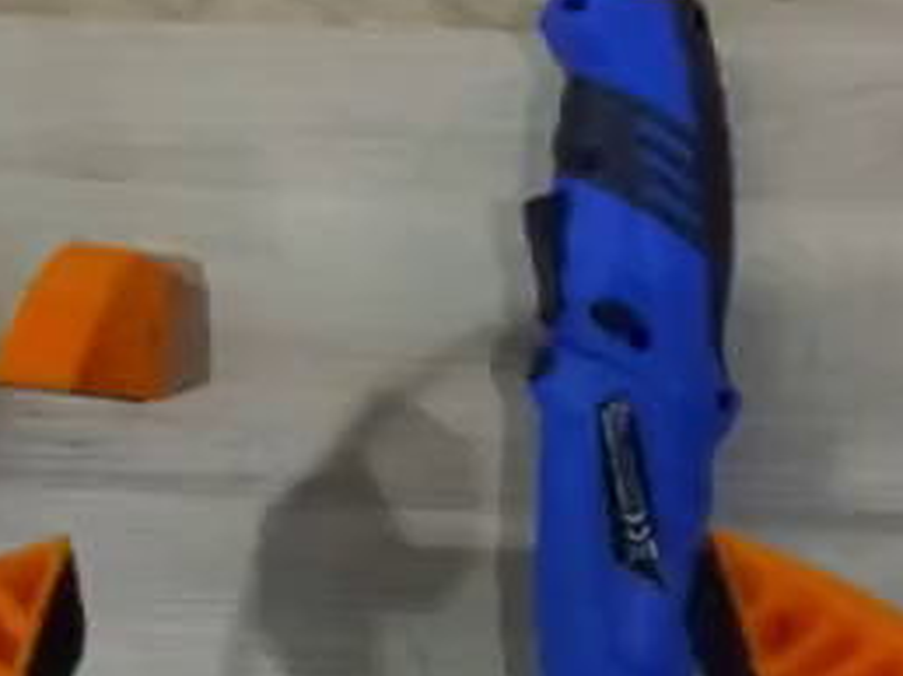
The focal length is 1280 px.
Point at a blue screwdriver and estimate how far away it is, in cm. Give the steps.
Position in the image: (631, 394)
Edge pixels: (533, 405), (736, 401)
Span in pixels = √((736 - 533)² + (405 - 401)²) = 203 px
Actual span ≈ 5.4 cm
Distance from the camera = focal length × actual span / span in pixels = 1280 × 5.4 / 203 = 34.0 cm
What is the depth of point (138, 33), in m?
0.37
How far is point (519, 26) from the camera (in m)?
0.37
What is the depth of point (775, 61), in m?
0.36
